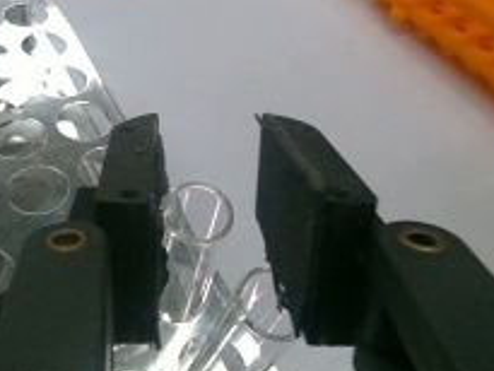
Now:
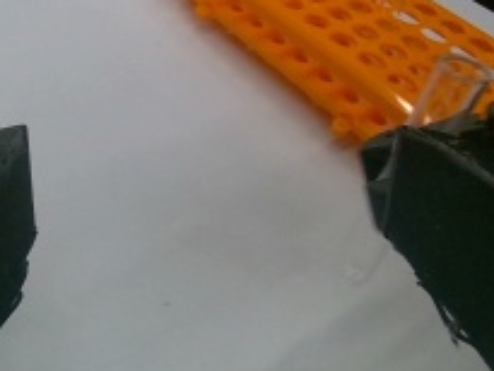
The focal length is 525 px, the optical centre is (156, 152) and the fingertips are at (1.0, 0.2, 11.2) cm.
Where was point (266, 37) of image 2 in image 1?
[471, 42]
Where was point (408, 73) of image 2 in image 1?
out of view
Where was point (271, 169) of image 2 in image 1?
[485, 183]
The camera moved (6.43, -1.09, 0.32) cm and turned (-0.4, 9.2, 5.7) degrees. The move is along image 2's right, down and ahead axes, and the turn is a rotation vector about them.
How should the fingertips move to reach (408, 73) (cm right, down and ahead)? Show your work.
In image 1: out of view, so can't triangulate
Depth by eye ≈ 30.2 cm
Right of the camera = (x − centre x) × depth / focal length = (408 − 156) × 30.2 / 525 = 14.5 cm
Down from the camera = (y − centre y) × depth / focal length = (73 − 152) × 30.2 / 525 = -4.5 cm
Offset = (right, down, depth) − fingertips = (14.5, -4.5, 30.2) − (1.0, 0.2, 11.2) = (13.5, -4.7, 19.0) cm
Would the fingertips close on that exact spot? no
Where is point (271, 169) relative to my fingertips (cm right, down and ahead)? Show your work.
In image 1: (485, 183)
Lens distortion: small
Corrected for the turn = (485, 183) rotated by (0.4, -9.2, -5.7) degrees = (379, 151)
Shift in x = 379 − 271 = 108 px
Pixels from centre = 379 − 156 = 223 px
Depth = (focal length × move right − pixels from centre × move ahead) / shift = (525 × 6.43 − 223 × 0.32) / 108 = (3375.75 − 71.36) / 108 = 3304.39 / 108 = 30.6 cm
Right of the camera = (x − centre x) × depth / focal length = (271 − 156) × 30.6 / 525 = 6.7 cm
Down from the camera = (y − centre y) × depth / focal length = (169 − 152) × 30.6 / 525 = 1.0 cm
Offset = (right, down, depth) − fingertips = (6.7, 1.0, 30.6) − (1.0, 0.2, 11.2) = (5.7, 0.8, 19.4) cm
Would the fingertips close on that exact spot? no
